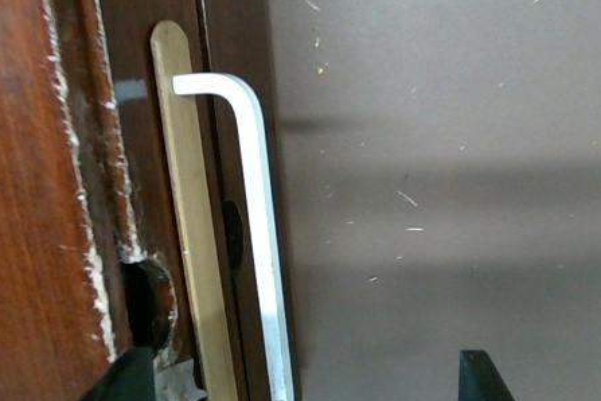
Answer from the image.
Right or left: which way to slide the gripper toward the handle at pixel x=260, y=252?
left
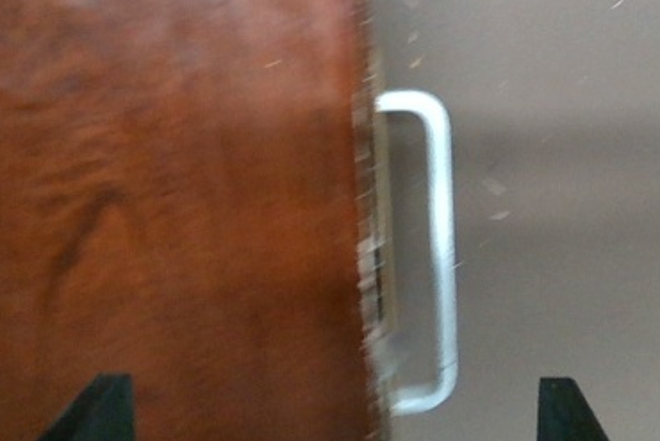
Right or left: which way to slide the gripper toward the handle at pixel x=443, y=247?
right
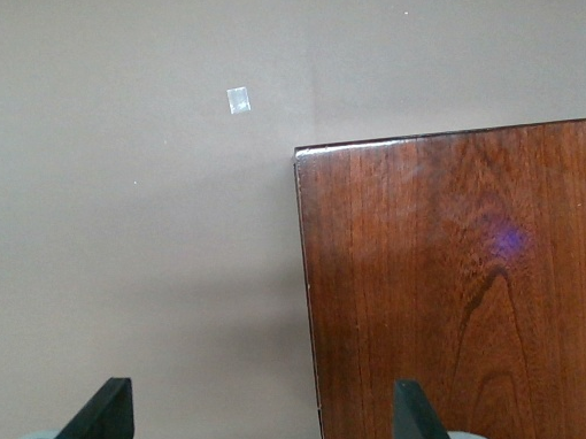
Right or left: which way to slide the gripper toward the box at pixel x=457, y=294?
right
